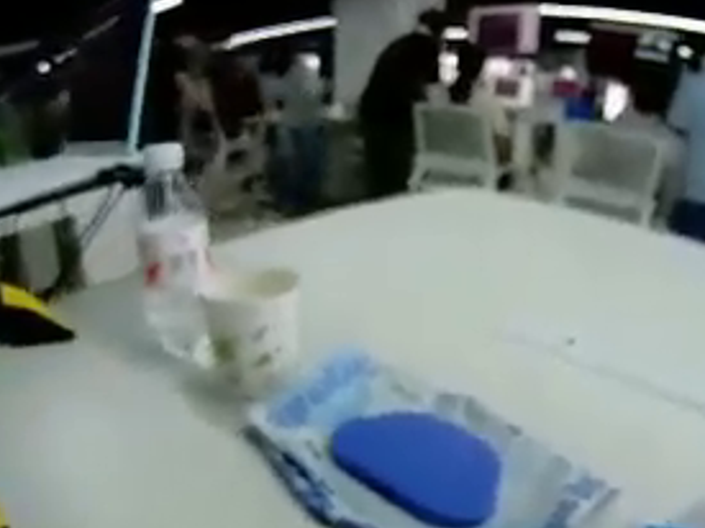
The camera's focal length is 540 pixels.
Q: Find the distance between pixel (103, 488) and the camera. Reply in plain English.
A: Depth: 286 millimeters.
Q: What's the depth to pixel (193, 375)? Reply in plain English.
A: Maybe 415 millimeters.
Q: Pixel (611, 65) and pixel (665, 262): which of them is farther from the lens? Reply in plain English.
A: Pixel (611, 65), I'd say.
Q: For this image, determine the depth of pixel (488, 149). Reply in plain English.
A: 2564 millimeters, roughly.
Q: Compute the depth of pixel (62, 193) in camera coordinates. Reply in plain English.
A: Pixel (62, 193) sits about 581 millimeters away.
